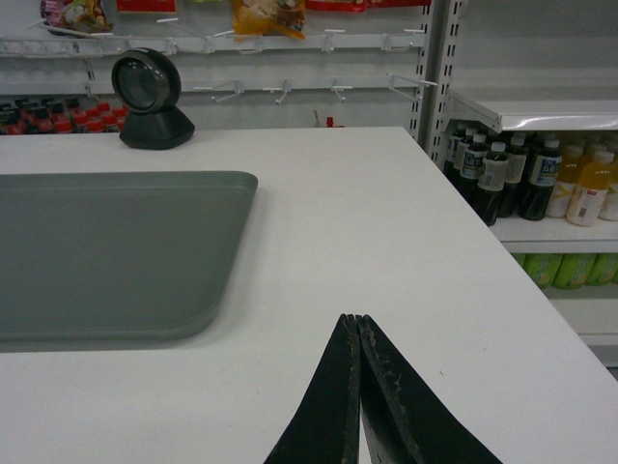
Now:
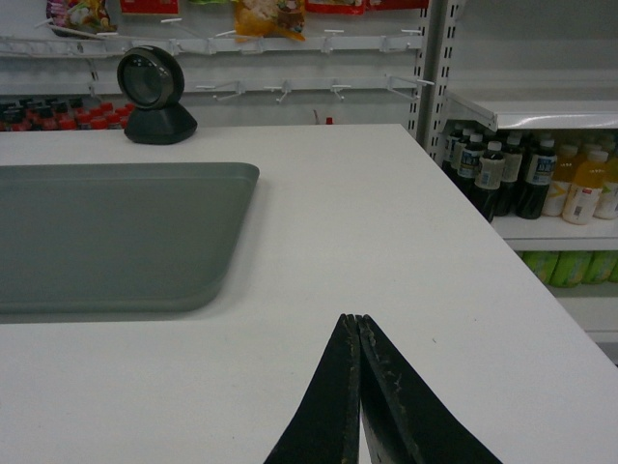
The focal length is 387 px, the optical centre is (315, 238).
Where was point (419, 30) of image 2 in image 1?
[422, 28]
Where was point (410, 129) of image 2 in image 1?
[412, 128]
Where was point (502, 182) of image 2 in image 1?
[506, 183]
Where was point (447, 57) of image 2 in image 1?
[450, 55]
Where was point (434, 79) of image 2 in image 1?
[436, 79]
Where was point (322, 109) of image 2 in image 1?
[322, 109]
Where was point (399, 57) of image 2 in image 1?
[401, 55]
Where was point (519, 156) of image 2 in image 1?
[523, 156]
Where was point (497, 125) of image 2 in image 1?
[501, 126]
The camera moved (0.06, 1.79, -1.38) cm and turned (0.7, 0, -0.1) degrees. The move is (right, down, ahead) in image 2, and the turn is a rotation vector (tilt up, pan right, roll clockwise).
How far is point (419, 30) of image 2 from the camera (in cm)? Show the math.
Same point in image 1: (422, 28)
Lens distortion: small
Corrected for the turn = (422, 28) rotated by (-0.7, 0, 0.1) degrees = (422, 34)
Disparity in y = 34 − 30 = 4 px, too small to triangulate
Depth ≈ 103.7 cm
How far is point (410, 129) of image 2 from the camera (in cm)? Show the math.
Same point in image 1: (412, 128)
Lens distortion: small
Corrected for the turn = (412, 128) rotated by (-0.7, 0, 0.1) degrees = (412, 133)
Disparity in y = 133 − 129 = 4 px, too small to triangulate
Depth ≈ 118.3 cm
